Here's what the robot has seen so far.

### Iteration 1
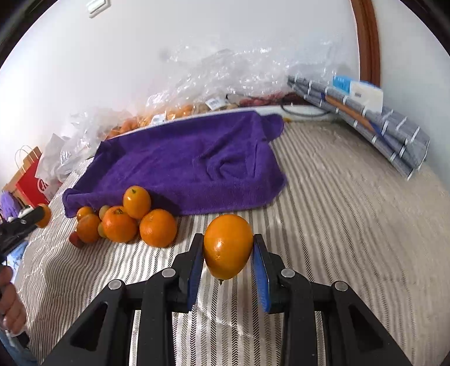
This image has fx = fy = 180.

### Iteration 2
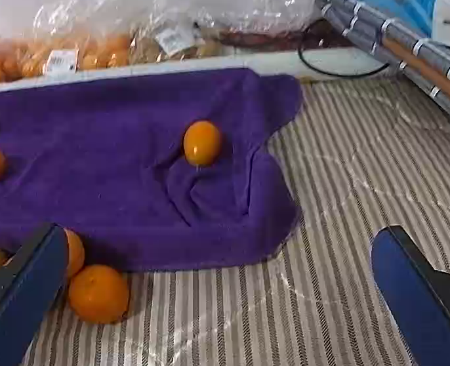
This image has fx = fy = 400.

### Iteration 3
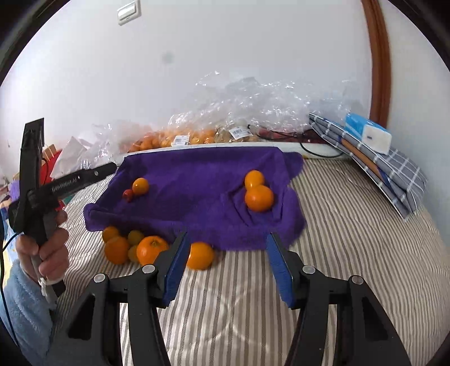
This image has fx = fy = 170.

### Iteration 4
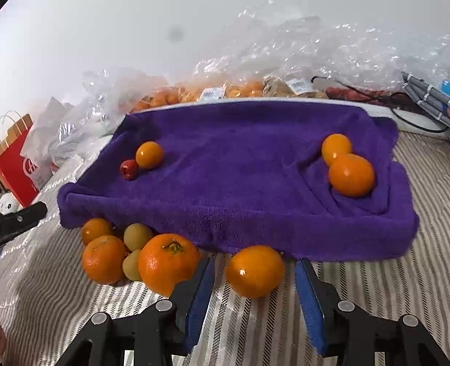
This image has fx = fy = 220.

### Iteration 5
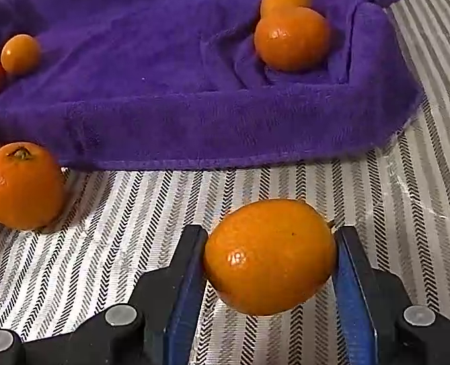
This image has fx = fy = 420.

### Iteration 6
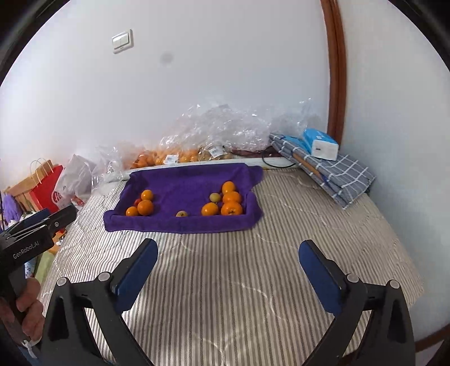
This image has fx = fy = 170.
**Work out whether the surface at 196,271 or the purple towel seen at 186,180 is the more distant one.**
The purple towel seen at 186,180.

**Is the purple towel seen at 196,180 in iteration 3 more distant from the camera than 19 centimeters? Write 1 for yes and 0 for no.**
1

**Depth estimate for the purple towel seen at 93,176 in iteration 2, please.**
About 35.2 centimeters.

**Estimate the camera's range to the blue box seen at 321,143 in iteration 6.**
About 44.9 centimeters.

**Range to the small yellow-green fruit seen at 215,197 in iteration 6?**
About 39.6 centimeters.

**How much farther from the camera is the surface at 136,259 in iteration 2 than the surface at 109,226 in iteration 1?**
10.9 centimeters.

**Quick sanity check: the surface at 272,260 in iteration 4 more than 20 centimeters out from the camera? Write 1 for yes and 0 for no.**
0

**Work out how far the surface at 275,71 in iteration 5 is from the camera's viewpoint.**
About 21.2 centimeters.

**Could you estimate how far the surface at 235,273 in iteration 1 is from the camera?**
About 9.8 centimeters.

